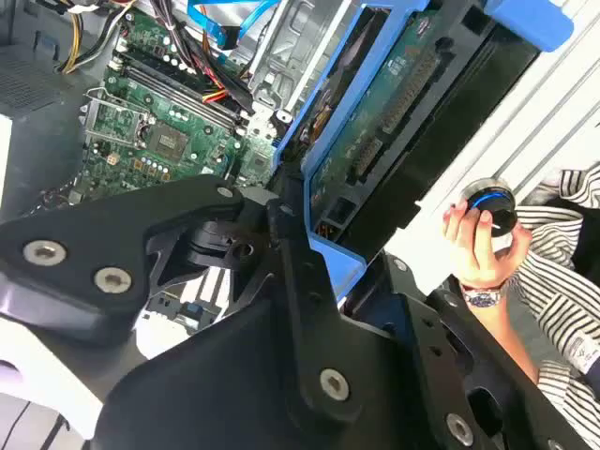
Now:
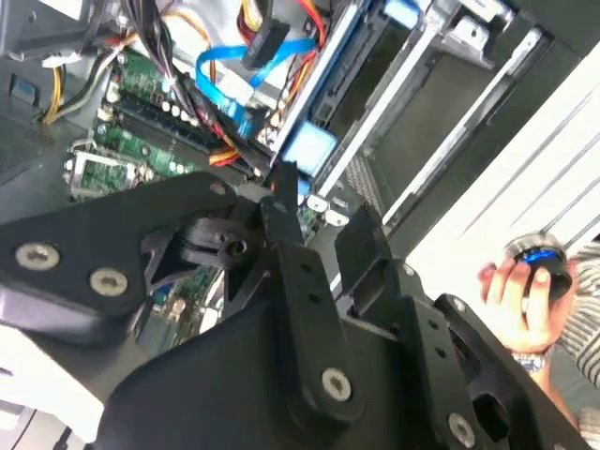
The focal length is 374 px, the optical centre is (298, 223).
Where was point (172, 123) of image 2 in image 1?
[172, 72]
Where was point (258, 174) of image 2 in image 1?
[244, 116]
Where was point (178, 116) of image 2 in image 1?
[176, 66]
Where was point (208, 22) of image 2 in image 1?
out of view
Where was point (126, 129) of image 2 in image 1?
[132, 80]
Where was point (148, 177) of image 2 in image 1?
[150, 123]
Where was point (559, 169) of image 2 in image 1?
[504, 118]
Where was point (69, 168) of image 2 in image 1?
[84, 110]
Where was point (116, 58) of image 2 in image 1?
[125, 15]
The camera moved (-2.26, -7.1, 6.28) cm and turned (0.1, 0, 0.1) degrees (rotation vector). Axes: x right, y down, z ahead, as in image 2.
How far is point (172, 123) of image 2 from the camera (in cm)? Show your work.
In image 1: (172, 72)
Lens distortion: small
With the camera's turn undone = (172, 72) rotated by (-0.1, 0, -0.1) degrees = (172, 73)
Shift in y = 73 - 123 = -50 px
Pixels from centre = 73 - 223 = -150 px
Depth = (focal length × move down - pixels from centre × move ahead) / shift = (374 × (-7.1) - (-150) × 6.28) / (-50) = (-2655.4 - (-942)) / (-50) = -1713.4 / (-50) = 34.3 cm
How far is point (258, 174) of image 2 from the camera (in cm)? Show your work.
In image 1: (244, 116)
Lens distortion: small
With the camera's turn undone = (244, 116) rotated by (-0.1, 0, -0.1) degrees = (244, 117)
Shift in y = 117 - 174 = -57 px
Pixels from centre = 117 - 223 = -106 px
Depth = (focal length × move down - pixels from centre × move ahead) / shift = (374 × (-7.1) - (-106) × 6.28) / (-57) = (-2655.4 - (-665.68)) / (-57) = -1989.72 / (-57) = 34.9 cm
